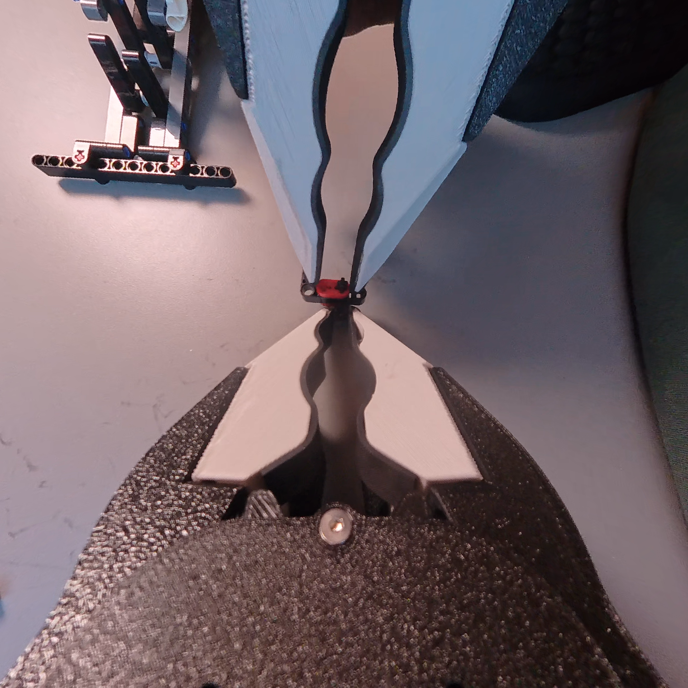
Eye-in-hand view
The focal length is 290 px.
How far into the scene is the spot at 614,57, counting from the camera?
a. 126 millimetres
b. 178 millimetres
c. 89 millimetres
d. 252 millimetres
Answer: b
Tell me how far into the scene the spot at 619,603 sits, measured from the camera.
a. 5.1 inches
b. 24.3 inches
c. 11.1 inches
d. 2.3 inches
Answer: a
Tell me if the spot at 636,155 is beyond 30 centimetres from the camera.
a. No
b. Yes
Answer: a
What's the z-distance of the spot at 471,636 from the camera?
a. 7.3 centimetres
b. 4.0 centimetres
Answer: b
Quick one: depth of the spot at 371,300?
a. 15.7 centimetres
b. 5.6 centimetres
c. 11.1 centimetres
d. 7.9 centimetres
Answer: a
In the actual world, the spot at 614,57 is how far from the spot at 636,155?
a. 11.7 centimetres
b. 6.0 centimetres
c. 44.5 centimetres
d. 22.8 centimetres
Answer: b
